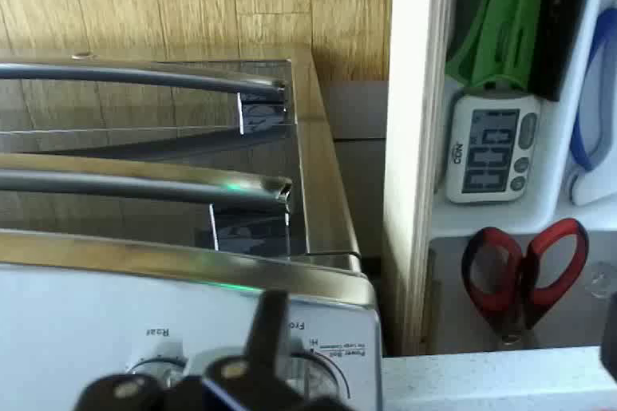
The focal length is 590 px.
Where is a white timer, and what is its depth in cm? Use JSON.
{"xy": [491, 148], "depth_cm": 41.8}
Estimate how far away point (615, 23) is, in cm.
38.3
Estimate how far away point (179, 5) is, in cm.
73.9
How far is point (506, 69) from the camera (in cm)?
39.1
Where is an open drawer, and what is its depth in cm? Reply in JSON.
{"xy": [409, 199], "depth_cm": 40.9}
